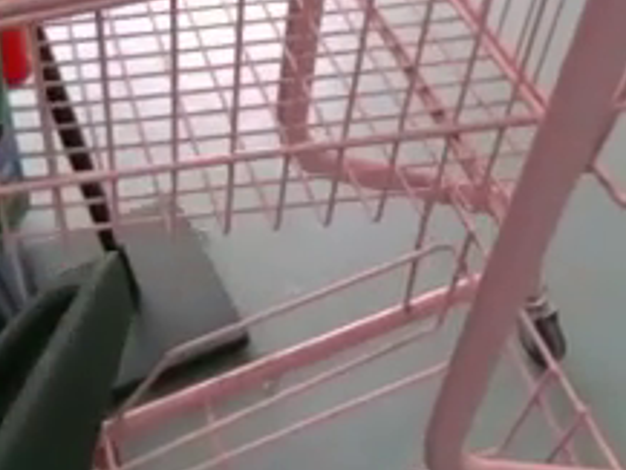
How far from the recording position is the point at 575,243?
1.35 metres

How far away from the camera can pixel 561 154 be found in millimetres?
453

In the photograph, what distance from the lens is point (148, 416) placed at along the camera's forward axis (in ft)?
3.59

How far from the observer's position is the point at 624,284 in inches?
50.86

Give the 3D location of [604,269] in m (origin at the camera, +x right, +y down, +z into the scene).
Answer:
(0.411, 0.050, 1.311)

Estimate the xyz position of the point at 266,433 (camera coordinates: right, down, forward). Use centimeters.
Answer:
(-5.5, 23.9, 112.5)

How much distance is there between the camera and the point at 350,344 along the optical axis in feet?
3.54

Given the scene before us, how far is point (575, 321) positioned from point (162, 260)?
56.9 centimetres

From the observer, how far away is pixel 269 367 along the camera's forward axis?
1.09 metres

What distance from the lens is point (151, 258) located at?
1.34 metres

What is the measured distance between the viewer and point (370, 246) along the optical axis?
137.2cm

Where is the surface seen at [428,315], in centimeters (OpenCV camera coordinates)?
(14.9, 10.7, 122.1)

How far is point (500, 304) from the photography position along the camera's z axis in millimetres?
522
